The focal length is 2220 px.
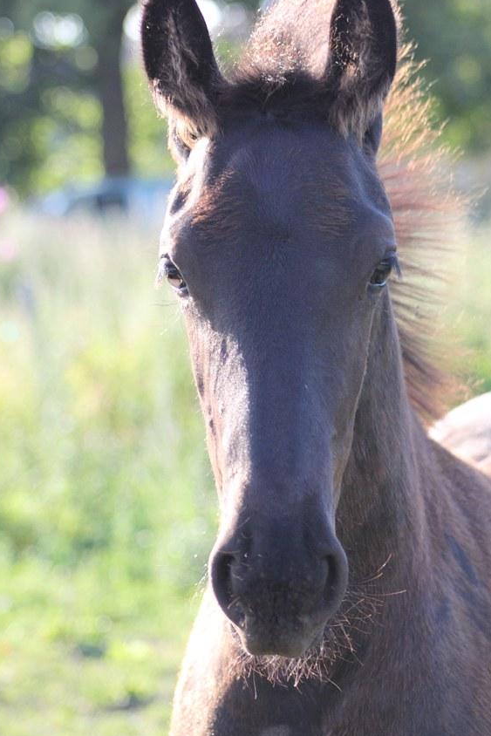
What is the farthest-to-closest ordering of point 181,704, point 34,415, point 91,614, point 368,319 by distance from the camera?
point 34,415, point 91,614, point 181,704, point 368,319

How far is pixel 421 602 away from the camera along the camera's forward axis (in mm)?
5268

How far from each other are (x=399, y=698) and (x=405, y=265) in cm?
195

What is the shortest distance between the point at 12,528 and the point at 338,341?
10.9 m

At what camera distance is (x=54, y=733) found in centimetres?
1068

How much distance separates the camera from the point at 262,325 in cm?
447

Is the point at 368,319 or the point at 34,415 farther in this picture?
the point at 34,415

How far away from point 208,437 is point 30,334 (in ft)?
41.9

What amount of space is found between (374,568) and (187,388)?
12192 millimetres

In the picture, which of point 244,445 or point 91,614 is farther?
point 91,614

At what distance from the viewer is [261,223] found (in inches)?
182

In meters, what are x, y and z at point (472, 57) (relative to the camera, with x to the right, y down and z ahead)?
(4.89, -6.69, 47.79)

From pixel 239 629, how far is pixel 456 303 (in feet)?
13.2

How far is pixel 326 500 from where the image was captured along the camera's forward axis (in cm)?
425

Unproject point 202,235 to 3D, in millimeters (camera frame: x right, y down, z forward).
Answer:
(-91, -281, 4715)

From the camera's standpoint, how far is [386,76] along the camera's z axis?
17.5 ft

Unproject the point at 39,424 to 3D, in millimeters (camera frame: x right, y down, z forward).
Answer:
(-1567, 428, 16911)

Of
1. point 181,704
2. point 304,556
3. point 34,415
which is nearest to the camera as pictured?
point 304,556

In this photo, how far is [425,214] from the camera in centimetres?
689

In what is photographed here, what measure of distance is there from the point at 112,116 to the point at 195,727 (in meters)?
48.4

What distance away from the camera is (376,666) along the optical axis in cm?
512

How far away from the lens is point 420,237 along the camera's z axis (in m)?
6.81
